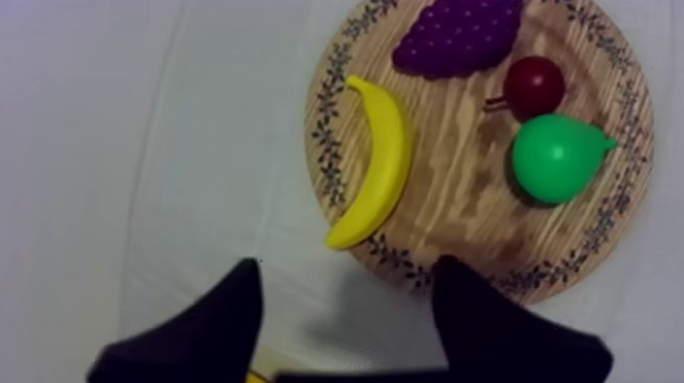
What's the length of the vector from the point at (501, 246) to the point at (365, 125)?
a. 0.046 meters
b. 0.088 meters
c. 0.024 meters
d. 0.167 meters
d
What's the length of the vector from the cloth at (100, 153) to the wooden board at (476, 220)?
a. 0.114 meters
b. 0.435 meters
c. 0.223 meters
b
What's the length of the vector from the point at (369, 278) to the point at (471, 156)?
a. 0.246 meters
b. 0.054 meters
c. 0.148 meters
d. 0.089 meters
c
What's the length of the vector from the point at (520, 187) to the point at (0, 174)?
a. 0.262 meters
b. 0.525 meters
b
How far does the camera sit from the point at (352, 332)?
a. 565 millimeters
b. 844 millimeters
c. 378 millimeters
c
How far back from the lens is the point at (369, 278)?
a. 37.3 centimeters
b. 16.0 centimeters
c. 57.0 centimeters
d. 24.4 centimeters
a
